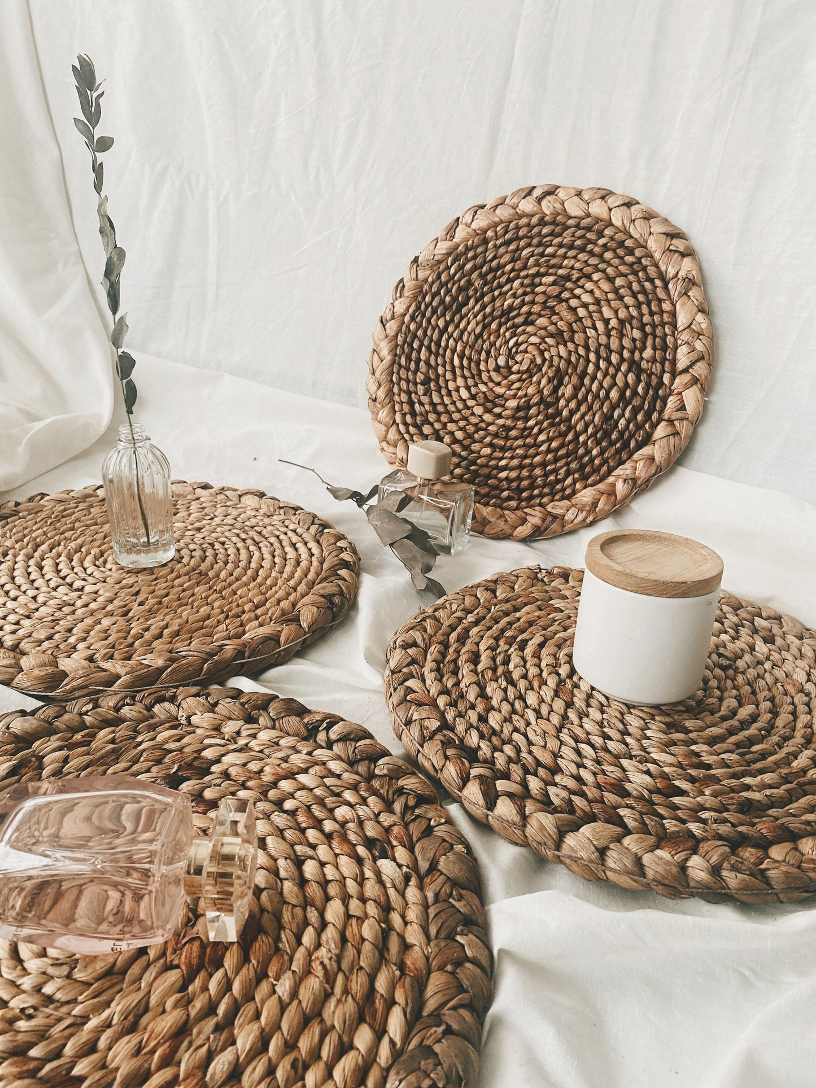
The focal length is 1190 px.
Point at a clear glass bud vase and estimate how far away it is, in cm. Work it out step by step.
Pixel: (138, 499)
Edges: (129, 423), (146, 566)
Size in pixels = sqrt((146 - 129)^2 + (566 - 423)^2) = 144 px
True size: about 10.8 cm
Depth = focal length * true size / size in pixels = 1190 * 10.8 / 144 = 89.2 cm
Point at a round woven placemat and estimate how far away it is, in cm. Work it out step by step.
Pixel: (548, 355)
Edges: (453, 472), (658, 218)
Size in pixels = sqrt((658 - 453)^2 + (472 - 218)^2) = 326 px
True size: about 26.7 cm
Depth = focal length * true size / size in pixels = 1190 * 26.7 / 326 = 97.5 cm
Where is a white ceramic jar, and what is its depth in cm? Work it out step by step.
Pixel: (646, 614)
Edges: (636, 700), (657, 533)
Size in pixels = sqrt((657 - 636)^2 + (700 - 533)^2) = 168 px
True size: about 9.9 cm
Depth = focal length * true size / size in pixels = 1190 * 9.9 / 168 = 70.1 cm
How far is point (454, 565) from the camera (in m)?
0.95
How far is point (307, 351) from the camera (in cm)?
116.2
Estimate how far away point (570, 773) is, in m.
0.67
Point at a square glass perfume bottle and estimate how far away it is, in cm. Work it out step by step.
Pixel: (432, 496)
Edges: (408, 447), (460, 549)
Size in pixels = sqrt((460 - 408)^2 + (549 - 447)^2) = 114 px
True size: about 9.1 cm
Depth = focal length * true size / size in pixels = 1190 * 9.1 / 114 = 95.0 cm
